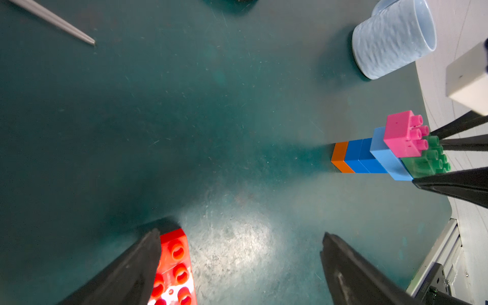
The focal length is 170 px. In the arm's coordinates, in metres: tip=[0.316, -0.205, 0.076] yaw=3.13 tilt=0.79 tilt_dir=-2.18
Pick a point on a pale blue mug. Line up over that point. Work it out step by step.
Pale blue mug: pixel (395, 37)
Spot straight below the gripper: (205, 220)
Offset right in the image ≈ 0.263 m
Offset up in the image ≈ 0.227 m
Image right, in the arm's axes = (cos(yaw), sin(yaw)) = (cos(3.13), sin(3.13)) = (-1.000, 0.012)
Image up, in the arm's axes = (-sin(yaw), cos(yaw)) = (-0.012, -1.000)
Move = offset right × image right + offset up × image up = 0.263 × (-1.000, 0.012) + 0.227 × (-0.012, -1.000) = (-0.266, -0.224) m
New position = tip + move = (0.316, -0.205) + (-0.266, -0.224) = (0.050, -0.429) m
Length of the move = √((-0.266)² + (-0.224)²) = 0.348 m
Lined up before the move (within 0.02 m)? 0.348 ≥ 0.02, so no
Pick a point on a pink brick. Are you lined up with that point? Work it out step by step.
Pink brick: pixel (405, 130)
Spot straight below the gripper: (205, 220)
Offset right in the image ≈ 0.161 m
Offset up in the image ≈ 0.074 m
Image right, in the arm's axes = (cos(yaw), sin(yaw)) = (cos(3.13), sin(3.13)) = (-1.000, 0.012)
Image up, in the arm's axes = (-sin(yaw), cos(yaw)) = (-0.012, -1.000)
Move = offset right × image right + offset up × image up = 0.161 × (-1.000, 0.012) + 0.074 × (-0.012, -1.000) = (-0.162, -0.072) m
New position = tip + move = (0.316, -0.205) + (-0.162, -0.072) = (0.154, -0.277) m
Length of the move = √((-0.162)² + (-0.072)²) = 0.177 m
Lined up (within 0.02 m)? 0.177 ≥ 0.02, so no
